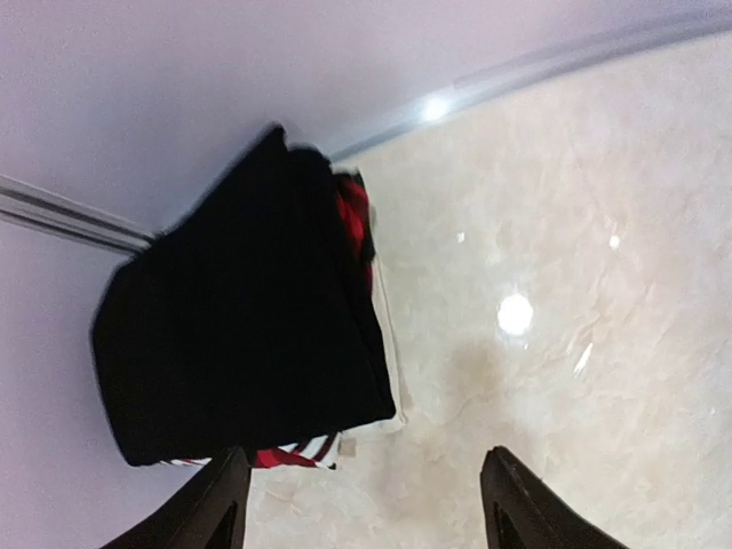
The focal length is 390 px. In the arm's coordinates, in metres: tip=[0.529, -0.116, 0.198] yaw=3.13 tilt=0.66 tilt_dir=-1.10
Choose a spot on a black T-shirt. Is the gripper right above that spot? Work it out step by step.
Black T-shirt: at (240, 343)
Going straight down, the gripper lands at: (457, 373)
Error right in the image ≈ -0.140 m
Error up in the image ≈ 0.024 m
Image right, in the arm's axes = (cos(yaw), sin(yaw)) = (cos(3.13), sin(3.13)) = (-1.000, 0.012)
Image up, in the arm's axes = (-sin(yaw), cos(yaw)) = (-0.012, -1.000)
Move = error right × image right + error up × image up = -0.140 × (-1.000, 0.012) + 0.024 × (-0.012, -1.000) = (0.140, -0.026) m
Goal = tip + move = (0.529, -0.116) + (0.140, -0.026) = (0.669, -0.142) m
Distance to move = √(0.140² + (-0.026)²) = 0.142 m
Lined up (within 0.02 m)? 0.142 ≥ 0.02, so no
